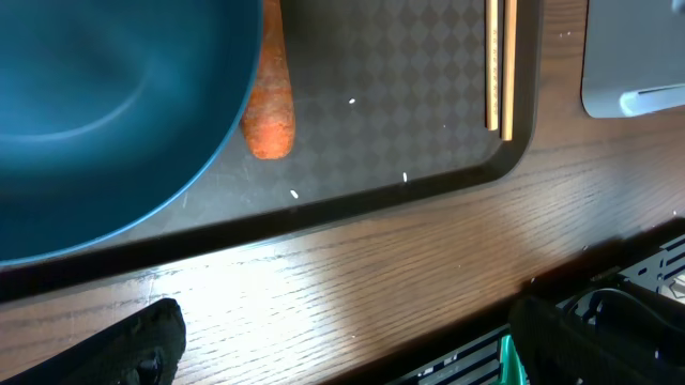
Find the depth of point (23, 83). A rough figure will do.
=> Approx. 15 cm
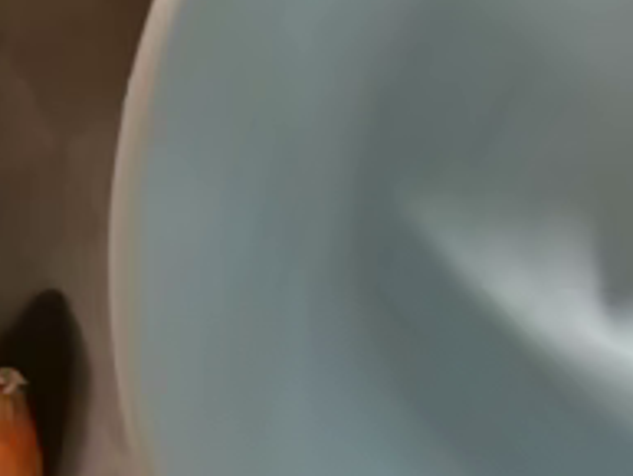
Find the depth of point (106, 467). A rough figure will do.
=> Approx. 13 cm
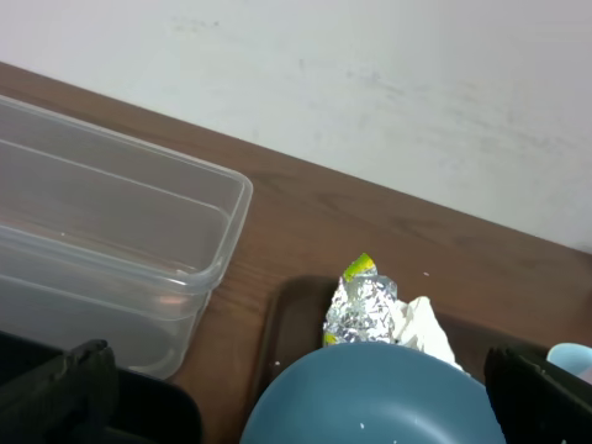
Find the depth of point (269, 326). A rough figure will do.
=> Approx. 32 cm
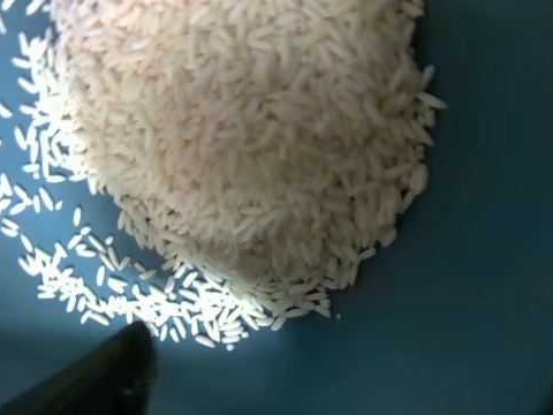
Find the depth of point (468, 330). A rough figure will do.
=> Approx. 6 cm
